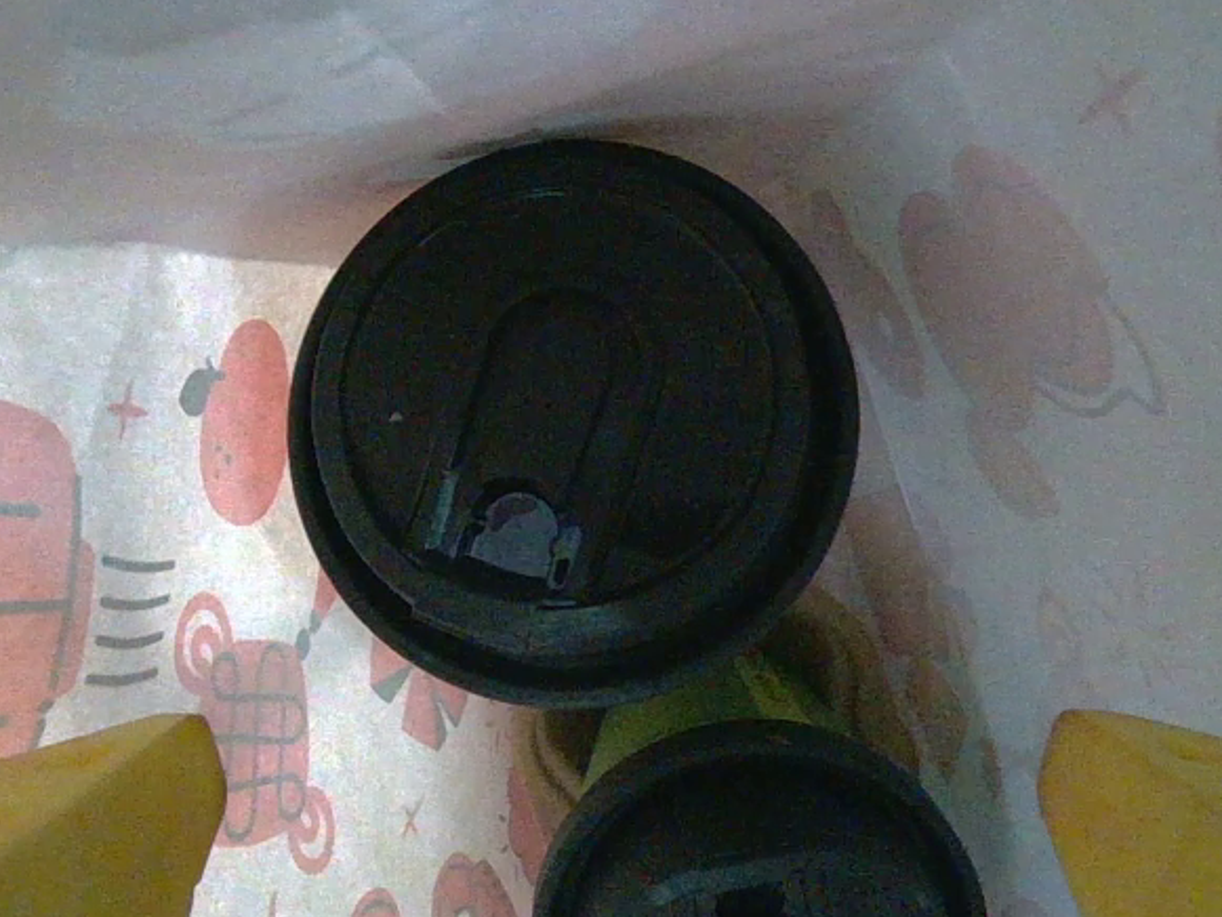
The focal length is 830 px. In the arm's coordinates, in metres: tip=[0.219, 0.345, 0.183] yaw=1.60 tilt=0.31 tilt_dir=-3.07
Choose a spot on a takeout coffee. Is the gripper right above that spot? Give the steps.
Takeout coffee: at (573, 421)
Going straight down, the gripper lands at: (630, 671)
Error right in the image ≈ -0.008 m
Error up in the image ≈ 0.034 m
Image right, in the arm's axes = (cos(yaw), sin(yaw)) = (cos(1.60), sin(1.60)) = (-0.029, 1.000)
Image up, in the arm's axes = (-sin(yaw), cos(yaw)) = (-1.000, -0.029)
Move = error right × image right + error up × image up = -0.008 × (-0.029, 1.000) + 0.034 × (-1.000, -0.029) = (-0.034, -0.009) m
Goal = tip + move = (0.219, 0.345) + (-0.034, -0.009) = (0.185, 0.336) m
Distance to move = √((-0.034)² + (-0.009)²) = 0.035 m
Lined up (within 0.02 m)? 0.035 ≥ 0.02, so no
